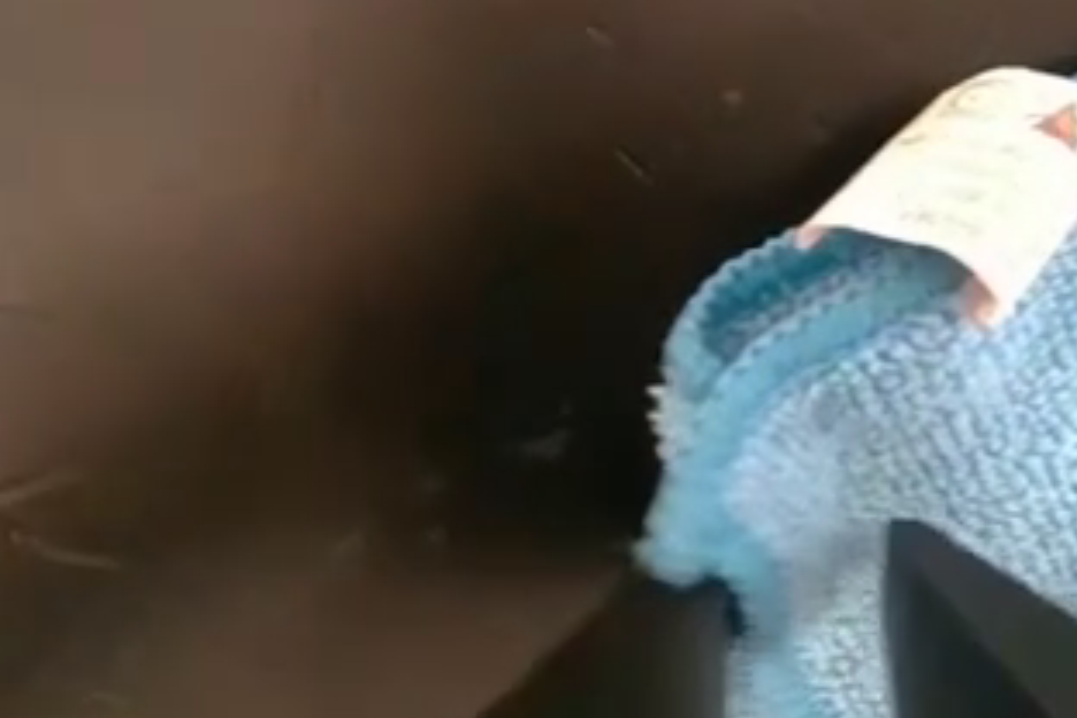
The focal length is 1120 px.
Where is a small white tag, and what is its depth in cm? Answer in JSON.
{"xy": [978, 188], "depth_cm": 9.1}
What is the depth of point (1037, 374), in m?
0.102
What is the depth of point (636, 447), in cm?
10.7
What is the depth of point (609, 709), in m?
0.068
